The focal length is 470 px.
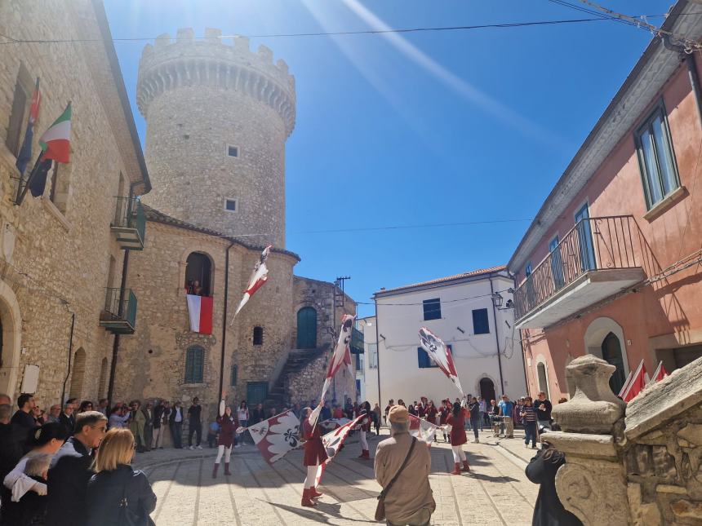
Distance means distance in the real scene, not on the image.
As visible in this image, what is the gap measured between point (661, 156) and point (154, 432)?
16.6 meters

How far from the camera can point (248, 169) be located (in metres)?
26.8

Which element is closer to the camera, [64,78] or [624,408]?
[624,408]

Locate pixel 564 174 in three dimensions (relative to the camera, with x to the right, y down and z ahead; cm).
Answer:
(527, -218, 1148)

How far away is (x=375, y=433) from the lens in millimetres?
21969

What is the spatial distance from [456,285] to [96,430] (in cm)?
2634

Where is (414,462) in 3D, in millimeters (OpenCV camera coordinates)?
(578, 1826, 4246)

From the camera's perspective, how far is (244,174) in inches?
1046

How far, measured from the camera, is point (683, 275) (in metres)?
7.58

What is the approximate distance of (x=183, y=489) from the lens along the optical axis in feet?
30.8

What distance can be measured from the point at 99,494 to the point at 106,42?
11.3 m

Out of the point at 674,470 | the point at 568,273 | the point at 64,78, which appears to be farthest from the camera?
the point at 568,273

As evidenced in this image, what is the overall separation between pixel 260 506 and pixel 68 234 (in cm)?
715

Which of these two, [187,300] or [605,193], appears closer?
[605,193]

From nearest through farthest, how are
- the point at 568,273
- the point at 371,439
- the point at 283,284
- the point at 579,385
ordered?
1. the point at 579,385
2. the point at 568,273
3. the point at 371,439
4. the point at 283,284

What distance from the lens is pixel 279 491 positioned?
360 inches

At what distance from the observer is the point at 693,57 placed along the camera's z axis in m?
7.06

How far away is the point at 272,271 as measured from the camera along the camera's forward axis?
81.5 ft

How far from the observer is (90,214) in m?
12.1

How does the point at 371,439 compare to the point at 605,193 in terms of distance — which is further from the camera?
the point at 371,439

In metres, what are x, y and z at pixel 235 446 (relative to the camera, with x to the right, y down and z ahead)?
(-4.32, 6.87, 17.41)

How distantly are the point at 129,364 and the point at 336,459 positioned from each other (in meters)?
9.06

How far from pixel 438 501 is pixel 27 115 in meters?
9.87
